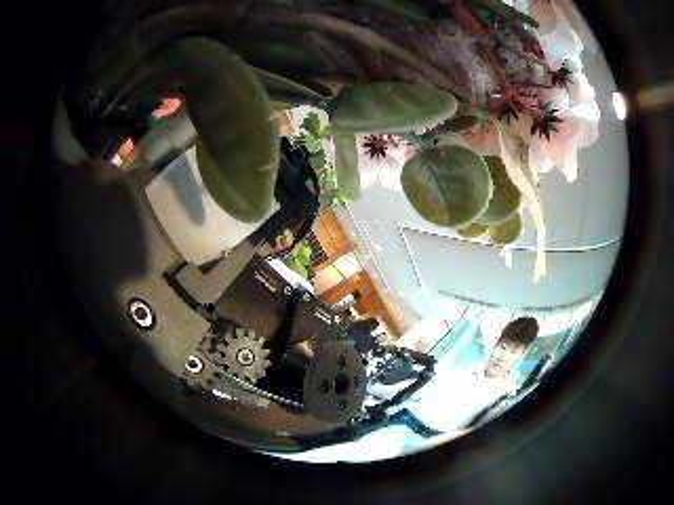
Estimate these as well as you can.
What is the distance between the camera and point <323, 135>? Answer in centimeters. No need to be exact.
About 174 cm.

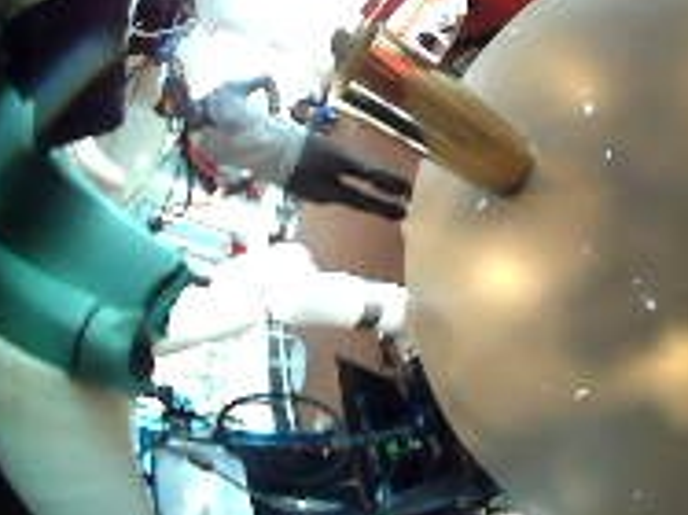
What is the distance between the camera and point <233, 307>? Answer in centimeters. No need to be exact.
About 46 cm.

